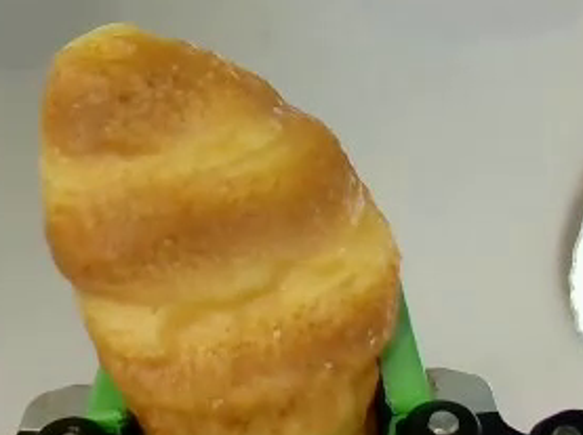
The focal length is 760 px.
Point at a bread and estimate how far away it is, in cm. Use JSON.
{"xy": [222, 242], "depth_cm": 10.3}
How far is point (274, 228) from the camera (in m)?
0.10
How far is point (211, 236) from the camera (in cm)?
10.3
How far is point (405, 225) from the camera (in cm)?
39.9
